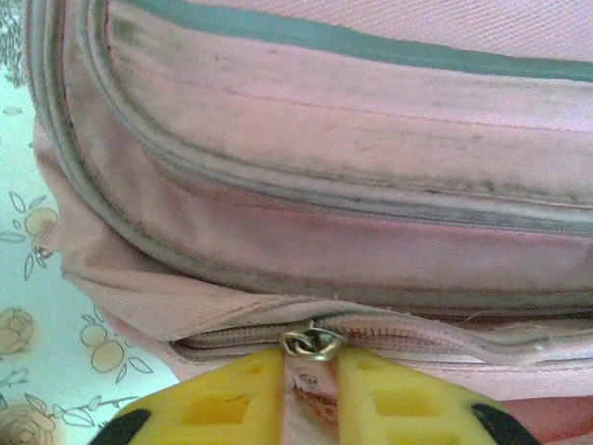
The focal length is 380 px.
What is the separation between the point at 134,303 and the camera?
91 millimetres

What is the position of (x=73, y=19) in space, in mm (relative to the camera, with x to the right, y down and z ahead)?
(-58, -53, 99)

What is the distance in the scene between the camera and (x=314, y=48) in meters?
0.101

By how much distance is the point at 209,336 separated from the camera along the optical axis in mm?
90

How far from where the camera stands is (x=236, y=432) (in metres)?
0.058

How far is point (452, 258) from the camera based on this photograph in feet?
0.337

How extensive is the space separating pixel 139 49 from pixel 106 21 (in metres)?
0.011

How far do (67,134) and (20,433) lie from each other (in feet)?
0.384

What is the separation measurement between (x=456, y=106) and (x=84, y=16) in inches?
4.02

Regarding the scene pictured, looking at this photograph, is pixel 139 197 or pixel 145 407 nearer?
pixel 145 407

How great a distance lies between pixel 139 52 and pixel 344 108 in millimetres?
55

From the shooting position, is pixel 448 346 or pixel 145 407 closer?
pixel 145 407

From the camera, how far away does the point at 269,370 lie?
78 millimetres

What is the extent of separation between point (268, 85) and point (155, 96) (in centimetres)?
2.9

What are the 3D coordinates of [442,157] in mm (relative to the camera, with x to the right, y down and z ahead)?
(40, -18, 103)

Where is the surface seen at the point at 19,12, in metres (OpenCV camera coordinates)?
(-0.125, -0.095, 0.173)

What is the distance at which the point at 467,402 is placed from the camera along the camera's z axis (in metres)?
0.063

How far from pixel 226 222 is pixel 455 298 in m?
0.066

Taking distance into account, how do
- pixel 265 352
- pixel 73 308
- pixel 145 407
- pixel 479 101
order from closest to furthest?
pixel 145 407 → pixel 265 352 → pixel 479 101 → pixel 73 308

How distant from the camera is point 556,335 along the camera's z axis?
0.300 feet

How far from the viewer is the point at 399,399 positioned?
0.233 ft

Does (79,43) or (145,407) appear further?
(79,43)

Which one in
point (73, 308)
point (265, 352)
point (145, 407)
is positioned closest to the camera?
point (145, 407)
